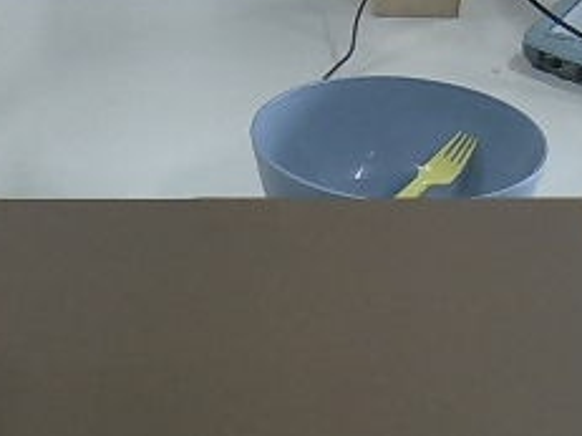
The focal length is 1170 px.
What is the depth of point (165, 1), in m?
1.219
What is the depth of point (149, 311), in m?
0.574
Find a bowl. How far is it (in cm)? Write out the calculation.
Location: (351, 139)
Endpoints: (253, 137), (542, 137)
Size in pixels = 542 - 253 = 289 px
Real size ≈ 19.4 cm
Distance from the camera = focal length · real size / size in pixels = 1170 · 19.4 / 289 = 78.5 cm
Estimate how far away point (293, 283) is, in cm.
60.3
